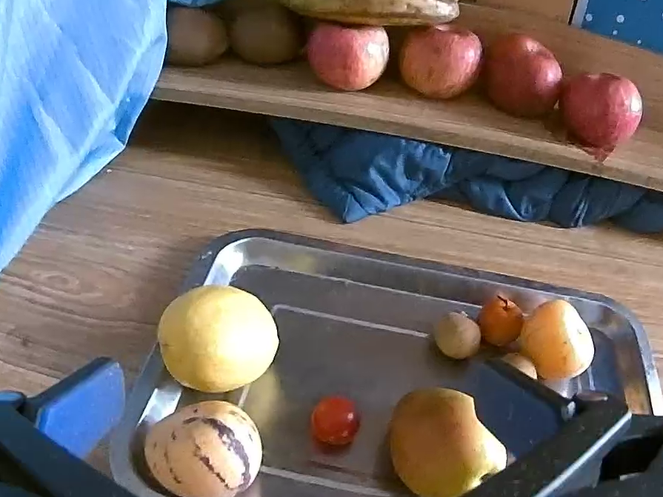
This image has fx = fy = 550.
Estimate the yellow round fruit at pixel <218, 332>'s real width, not how big it looks in the image. 2.3 in.
Is the yellow round fruit at pixel <218, 332> or is the silver-grey metal tray the farther one from the camera? The silver-grey metal tray.
